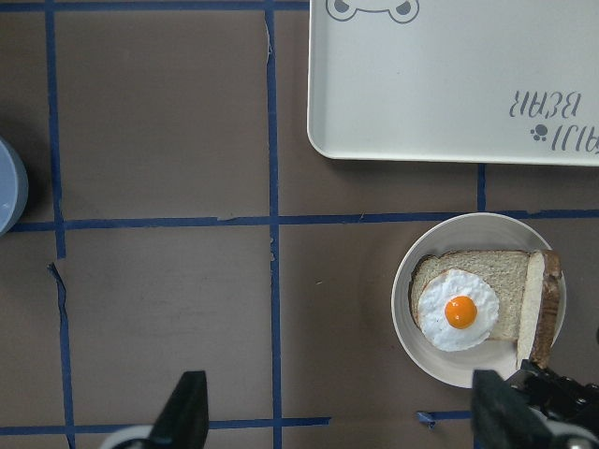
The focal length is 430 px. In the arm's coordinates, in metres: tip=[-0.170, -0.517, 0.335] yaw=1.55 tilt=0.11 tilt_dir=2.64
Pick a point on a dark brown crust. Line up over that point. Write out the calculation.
Dark brown crust: pixel (549, 296)
Where the gripper would land: (301, 270)
Gap right in the picture ≈ 0.255 m
Gap up in the picture ≈ -0.027 m
Picture right, in the arm's axes = (cos(yaw), sin(yaw)) = (cos(1.55), sin(1.55)) = (0.021, 1.000)
Picture up, in the arm's axes = (-sin(yaw), cos(yaw)) = (-1.000, 0.021)
Move = gap right · picture right + gap up · picture up = 0.255 · (0.021, 1.000) + (-0.027) · (-1.000, 0.021) = (0.032, 0.254) m
New position = tip + move = (-0.170, -0.517) + (0.032, 0.254) = (-0.138, -0.263) m
Distance to move = √(0.032² + 0.254²) = 0.256 m
Lined up already (within 0.02 m)? 0.256 ≥ 0.02, so no
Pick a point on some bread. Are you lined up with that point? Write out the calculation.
Bread: pixel (522, 278)
Where the gripper would land: (301, 270)
Gap right in the picture ≈ 0.250 m
Gap up in the picture ≈ -0.014 m
Picture right, in the arm's axes = (cos(yaw), sin(yaw)) = (cos(1.55), sin(1.55)) = (0.021, 1.000)
Picture up, in the arm's axes = (-sin(yaw), cos(yaw)) = (-1.000, 0.021)
Move = gap right · picture right + gap up · picture up = 0.250 · (0.021, 1.000) + (-0.014) · (-1.000, 0.021) = (0.019, 0.250) m
New position = tip + move = (-0.170, -0.517) + (0.019, 0.250) = (-0.151, -0.267) m
Distance to move = √(0.019² + 0.250²) = 0.251 m
Lined up (within 0.02 m)? 0.251 ≥ 0.02, so no
